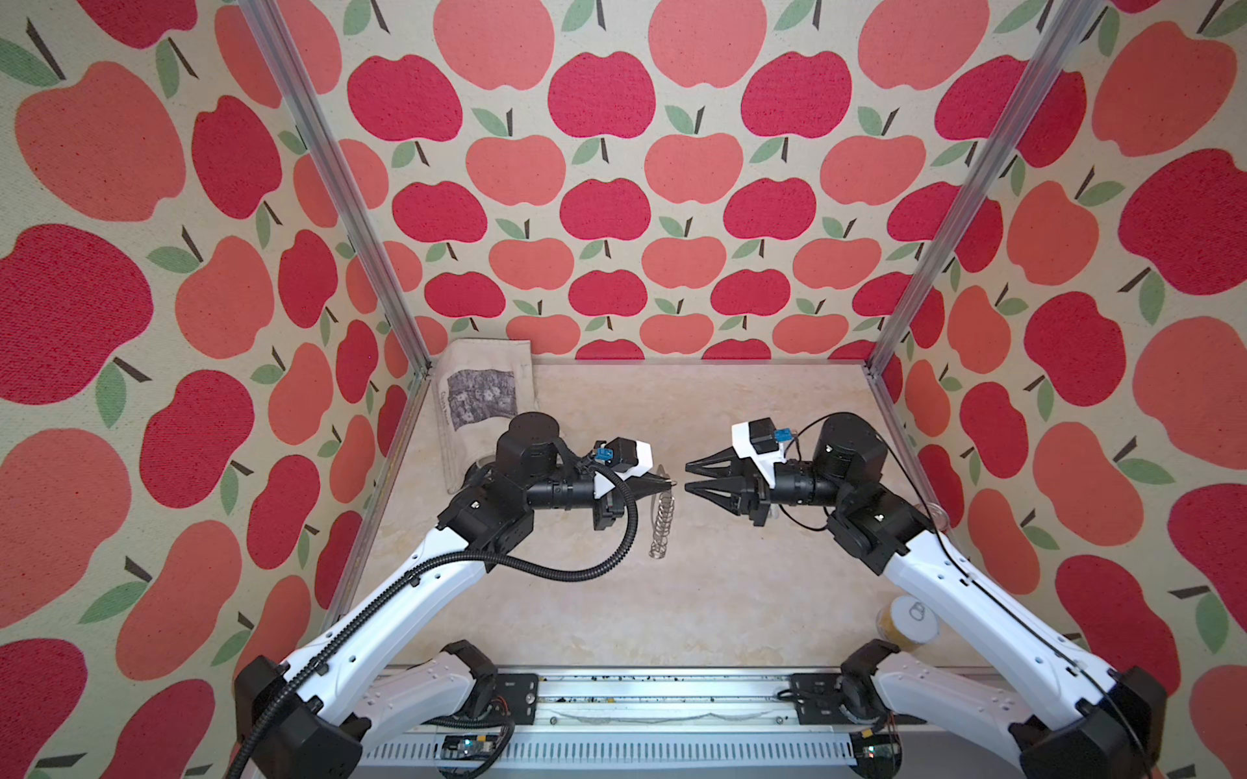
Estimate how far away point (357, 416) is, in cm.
99.7
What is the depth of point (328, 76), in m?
0.80
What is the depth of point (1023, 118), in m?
0.80
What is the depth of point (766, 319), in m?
1.18
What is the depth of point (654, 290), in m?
1.13
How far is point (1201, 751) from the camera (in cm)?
55.3
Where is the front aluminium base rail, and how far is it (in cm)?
(550, 724), 73.4 cm
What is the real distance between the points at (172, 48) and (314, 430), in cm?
55.8
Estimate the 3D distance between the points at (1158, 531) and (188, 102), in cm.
134.7
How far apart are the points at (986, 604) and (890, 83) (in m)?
0.82
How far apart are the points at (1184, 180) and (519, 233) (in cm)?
100.9
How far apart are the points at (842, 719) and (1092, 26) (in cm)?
109.7
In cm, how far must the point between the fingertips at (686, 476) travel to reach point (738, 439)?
11.4
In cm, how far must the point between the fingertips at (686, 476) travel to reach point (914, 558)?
26.6
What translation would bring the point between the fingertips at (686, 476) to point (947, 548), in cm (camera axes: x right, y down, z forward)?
25.8, 5.6, -12.8
